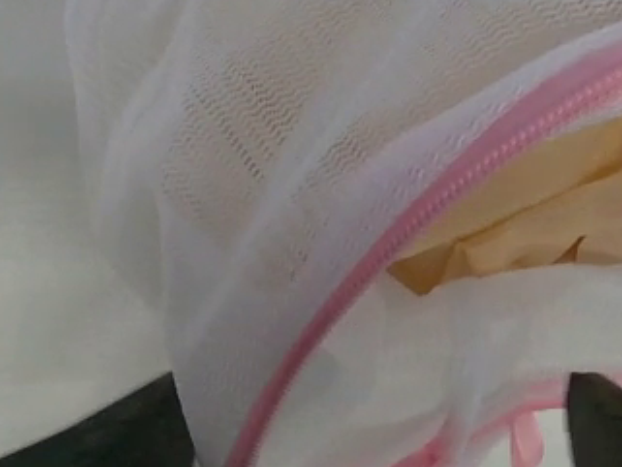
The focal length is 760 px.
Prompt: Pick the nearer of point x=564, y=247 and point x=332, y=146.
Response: Point x=332, y=146 is closest.

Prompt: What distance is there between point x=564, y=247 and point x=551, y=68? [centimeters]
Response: Roughly 10 centimeters.

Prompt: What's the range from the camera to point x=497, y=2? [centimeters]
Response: Close to 12 centimeters.

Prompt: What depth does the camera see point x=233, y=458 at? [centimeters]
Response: It's roughly 12 centimeters from the lens.

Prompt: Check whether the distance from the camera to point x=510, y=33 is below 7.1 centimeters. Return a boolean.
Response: False

